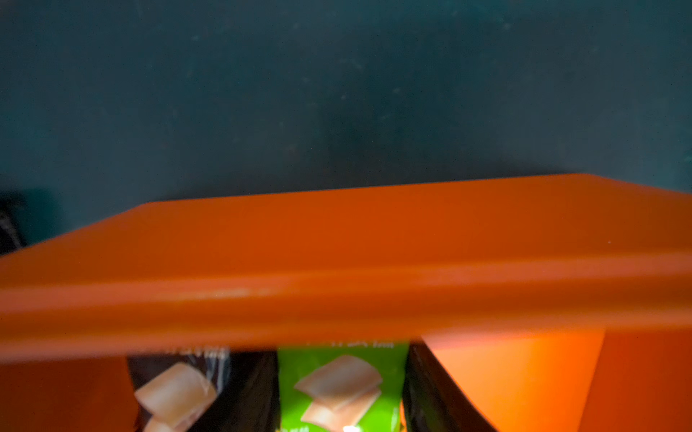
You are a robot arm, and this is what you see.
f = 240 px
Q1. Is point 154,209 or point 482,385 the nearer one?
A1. point 154,209

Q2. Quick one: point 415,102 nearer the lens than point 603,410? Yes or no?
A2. yes

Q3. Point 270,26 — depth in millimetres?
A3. The depth is 66 millimetres.

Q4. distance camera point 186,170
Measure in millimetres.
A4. Roughly 77 millimetres.

